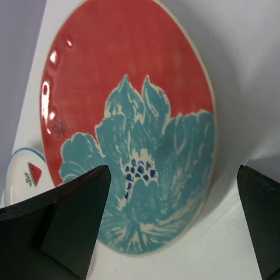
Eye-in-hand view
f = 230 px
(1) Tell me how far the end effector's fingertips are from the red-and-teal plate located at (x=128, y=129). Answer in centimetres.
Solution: 6.9 centimeters.
